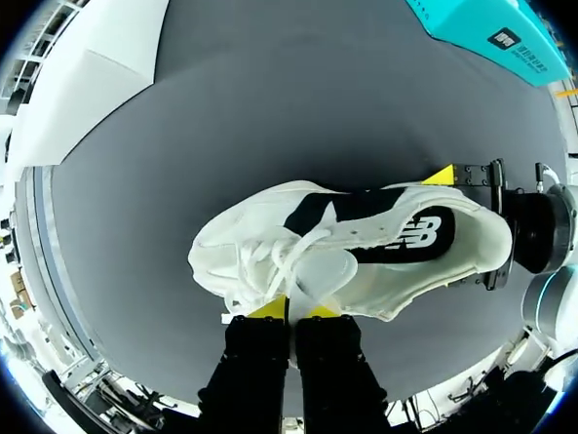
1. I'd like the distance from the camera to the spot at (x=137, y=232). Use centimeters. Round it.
24 cm
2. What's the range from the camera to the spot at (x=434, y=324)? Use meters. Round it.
0.23 m
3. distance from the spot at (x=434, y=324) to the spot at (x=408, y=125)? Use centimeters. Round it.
29 cm
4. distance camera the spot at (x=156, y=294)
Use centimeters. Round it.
25 cm
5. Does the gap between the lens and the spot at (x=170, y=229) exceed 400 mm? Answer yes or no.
No
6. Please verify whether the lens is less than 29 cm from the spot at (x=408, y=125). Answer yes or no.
Yes
